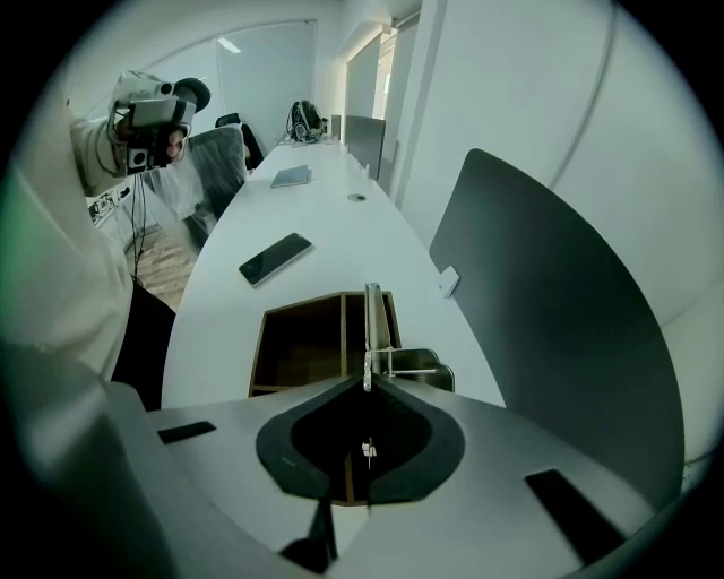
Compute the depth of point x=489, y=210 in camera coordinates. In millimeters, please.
approx. 204 millimeters
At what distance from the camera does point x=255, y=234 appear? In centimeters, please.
approx. 41.4 centimeters
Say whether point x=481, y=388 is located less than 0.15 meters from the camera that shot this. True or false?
false
